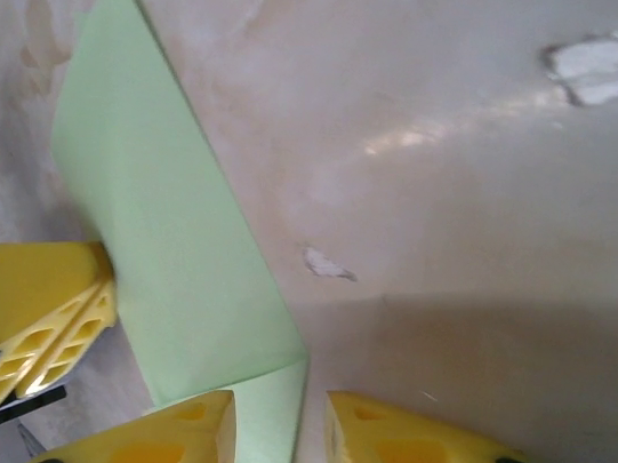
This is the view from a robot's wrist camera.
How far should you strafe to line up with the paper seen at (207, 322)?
0.020 m to the left.
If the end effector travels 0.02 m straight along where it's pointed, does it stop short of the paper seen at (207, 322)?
Yes.
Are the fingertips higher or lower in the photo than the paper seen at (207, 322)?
Lower.
